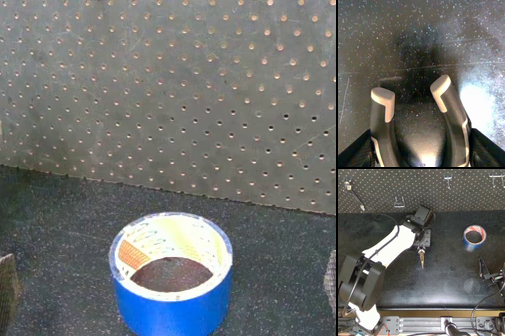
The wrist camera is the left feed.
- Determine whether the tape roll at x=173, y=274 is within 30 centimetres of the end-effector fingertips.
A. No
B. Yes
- B. Yes
